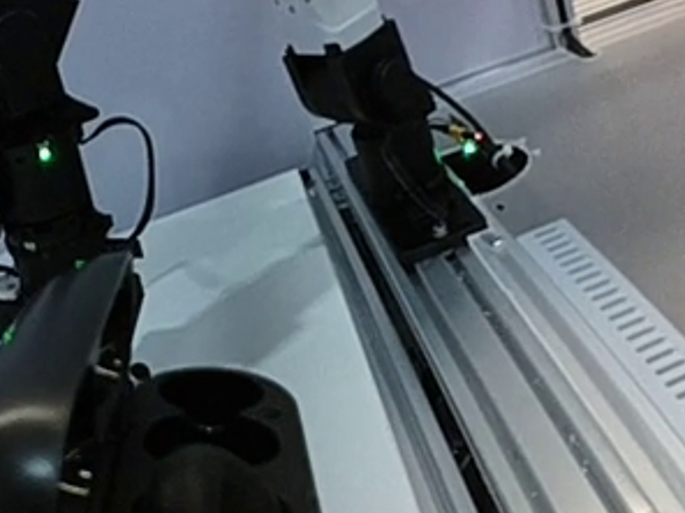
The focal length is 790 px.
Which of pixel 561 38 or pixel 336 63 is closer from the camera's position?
pixel 336 63

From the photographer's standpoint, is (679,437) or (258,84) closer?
(679,437)

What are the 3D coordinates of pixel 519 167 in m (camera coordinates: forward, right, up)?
(0.626, 0.144, 0.070)

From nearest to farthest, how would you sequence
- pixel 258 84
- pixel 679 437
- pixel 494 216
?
pixel 679 437 → pixel 494 216 → pixel 258 84

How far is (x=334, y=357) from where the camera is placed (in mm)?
494

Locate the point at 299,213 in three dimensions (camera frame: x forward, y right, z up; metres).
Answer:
(0.681, -0.037, 0.037)

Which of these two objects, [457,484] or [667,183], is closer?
[457,484]

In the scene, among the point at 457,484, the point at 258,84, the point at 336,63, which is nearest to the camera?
the point at 457,484

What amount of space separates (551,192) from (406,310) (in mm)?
154

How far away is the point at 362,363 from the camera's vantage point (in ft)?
1.58

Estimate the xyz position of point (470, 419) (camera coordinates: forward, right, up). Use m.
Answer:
(0.411, 0.069, -0.086)

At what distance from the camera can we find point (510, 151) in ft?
2.13

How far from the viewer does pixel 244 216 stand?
2.352 feet

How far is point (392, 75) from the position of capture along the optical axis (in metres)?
0.54

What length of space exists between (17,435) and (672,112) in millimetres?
656

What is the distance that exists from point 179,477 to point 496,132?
0.65 m

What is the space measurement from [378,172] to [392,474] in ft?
0.88

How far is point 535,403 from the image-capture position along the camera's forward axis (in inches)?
15.96

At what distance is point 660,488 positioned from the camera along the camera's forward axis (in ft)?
1.08

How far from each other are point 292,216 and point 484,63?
0.30 metres

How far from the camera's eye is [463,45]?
81.5cm

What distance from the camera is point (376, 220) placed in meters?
0.61

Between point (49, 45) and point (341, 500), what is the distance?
279mm
